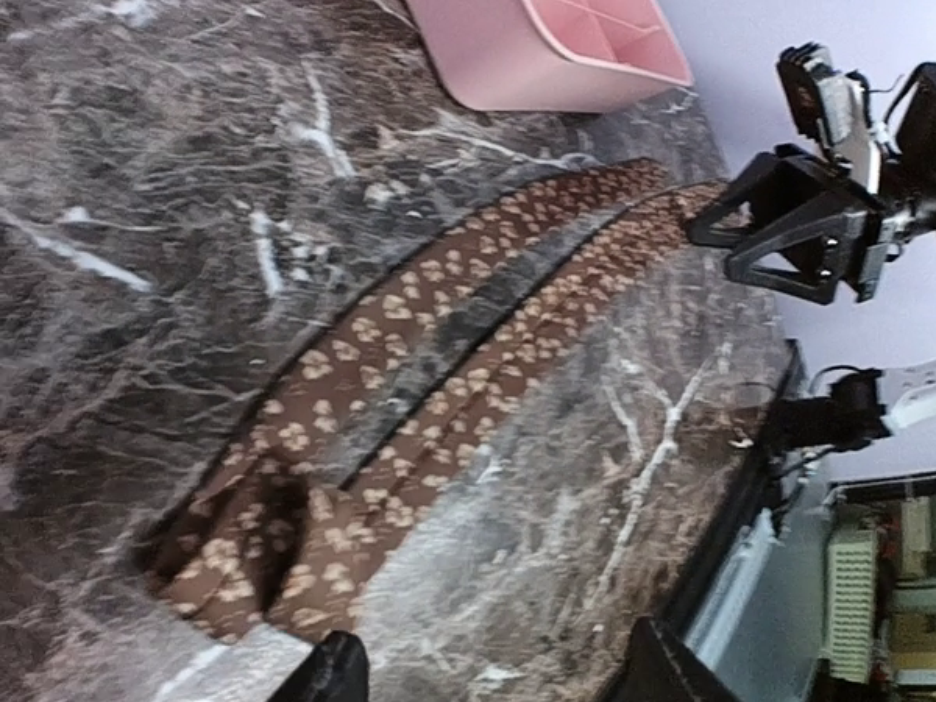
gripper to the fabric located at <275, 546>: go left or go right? Left for the fabric located at <275, 546>.
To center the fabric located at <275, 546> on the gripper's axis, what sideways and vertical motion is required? Go 0.077 meters left and 0.039 meters down.
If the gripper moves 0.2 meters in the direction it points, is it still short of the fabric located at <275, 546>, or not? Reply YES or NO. NO
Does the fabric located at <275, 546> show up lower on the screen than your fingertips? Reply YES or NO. NO.
